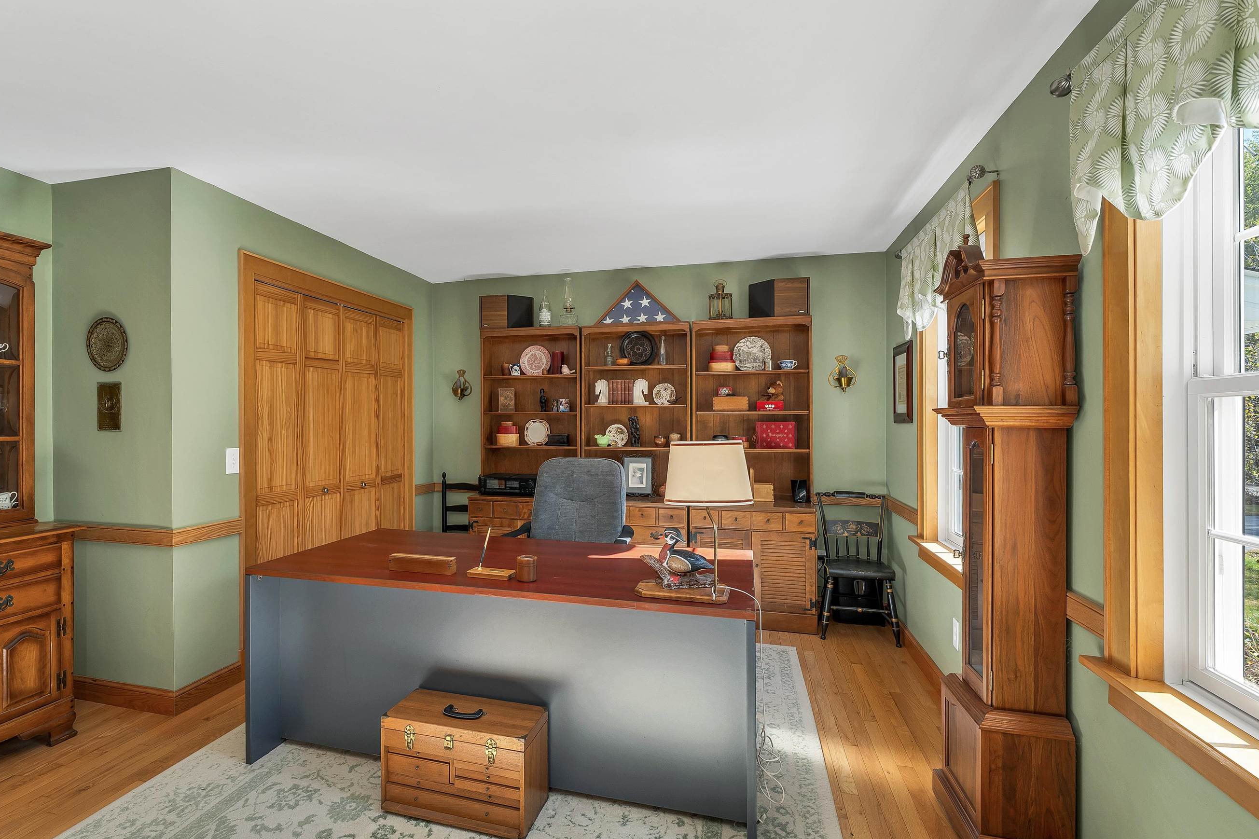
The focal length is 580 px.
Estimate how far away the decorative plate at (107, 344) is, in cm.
268.2
